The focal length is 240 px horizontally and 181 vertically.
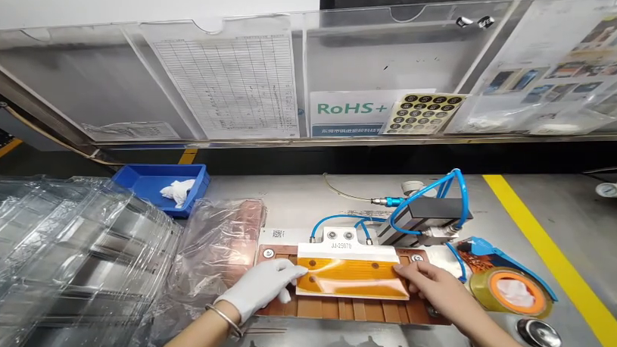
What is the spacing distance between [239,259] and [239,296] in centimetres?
18.4

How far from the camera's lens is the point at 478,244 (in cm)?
51.1

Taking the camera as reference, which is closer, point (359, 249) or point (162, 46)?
point (162, 46)

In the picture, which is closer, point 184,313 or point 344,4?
point 344,4

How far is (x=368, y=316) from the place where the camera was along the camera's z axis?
0.40m

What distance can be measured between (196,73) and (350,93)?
263 millimetres

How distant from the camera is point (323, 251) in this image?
0.44 metres

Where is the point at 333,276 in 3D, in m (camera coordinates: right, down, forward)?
(0.037, 0.215, 0.403)

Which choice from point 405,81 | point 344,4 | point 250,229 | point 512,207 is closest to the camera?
point 344,4

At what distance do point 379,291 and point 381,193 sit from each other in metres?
0.31

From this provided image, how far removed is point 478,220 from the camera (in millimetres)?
618

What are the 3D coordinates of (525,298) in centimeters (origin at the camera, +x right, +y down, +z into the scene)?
(37.4, 28.5, 47.0)

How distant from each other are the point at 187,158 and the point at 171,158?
0.14 m

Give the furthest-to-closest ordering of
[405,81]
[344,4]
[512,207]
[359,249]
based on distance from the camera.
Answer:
[512,207]
[359,249]
[405,81]
[344,4]

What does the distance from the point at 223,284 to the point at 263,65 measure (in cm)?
50.3

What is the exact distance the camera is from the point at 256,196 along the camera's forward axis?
2.059ft

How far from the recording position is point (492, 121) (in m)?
0.47

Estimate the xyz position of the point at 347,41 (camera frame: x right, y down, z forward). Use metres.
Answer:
(0.055, -0.248, 0.324)

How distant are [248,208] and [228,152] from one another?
119.9 centimetres

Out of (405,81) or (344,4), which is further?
(405,81)

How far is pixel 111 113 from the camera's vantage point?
45.3 centimetres

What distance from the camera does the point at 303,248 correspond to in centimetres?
44.1

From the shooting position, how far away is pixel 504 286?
0.48 m
